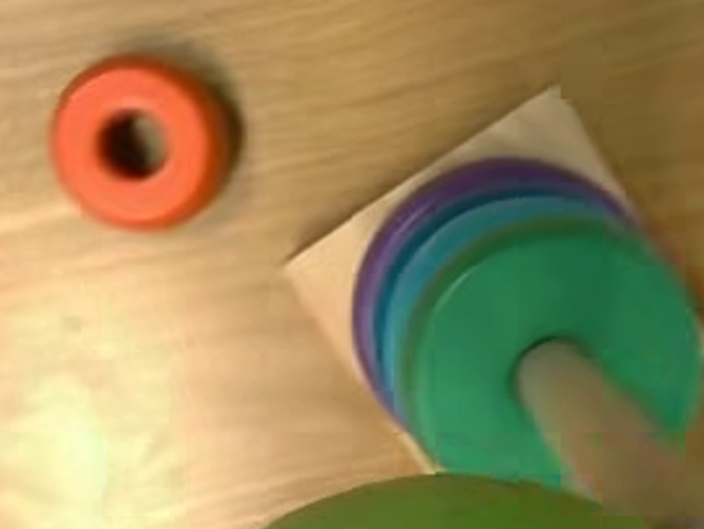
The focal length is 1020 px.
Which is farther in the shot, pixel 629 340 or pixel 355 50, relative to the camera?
pixel 355 50

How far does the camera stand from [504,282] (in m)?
0.20

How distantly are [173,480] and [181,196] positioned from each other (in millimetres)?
84

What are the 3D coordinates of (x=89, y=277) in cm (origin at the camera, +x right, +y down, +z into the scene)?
(-7.1, 0.4, 28.6)

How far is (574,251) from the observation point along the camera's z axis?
0.20 m

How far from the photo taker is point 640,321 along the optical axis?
0.21 meters

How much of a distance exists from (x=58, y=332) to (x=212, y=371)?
4.3 cm

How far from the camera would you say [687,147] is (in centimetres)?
27.7

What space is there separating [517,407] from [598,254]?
1.39 inches

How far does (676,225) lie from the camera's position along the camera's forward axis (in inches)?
11.04

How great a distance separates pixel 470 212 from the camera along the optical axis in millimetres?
220

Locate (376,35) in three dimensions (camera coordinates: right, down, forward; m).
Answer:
(0.007, -0.059, 0.275)

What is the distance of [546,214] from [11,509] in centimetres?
18.0

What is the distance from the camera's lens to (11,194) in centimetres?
28.3

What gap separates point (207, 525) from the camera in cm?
29.5

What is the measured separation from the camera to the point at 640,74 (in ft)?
0.90

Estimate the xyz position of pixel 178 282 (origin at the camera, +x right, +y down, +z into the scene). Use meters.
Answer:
(-0.047, 0.006, 0.285)

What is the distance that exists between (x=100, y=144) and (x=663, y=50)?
148 mm

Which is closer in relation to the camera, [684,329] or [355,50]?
[684,329]

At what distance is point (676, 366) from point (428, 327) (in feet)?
0.17
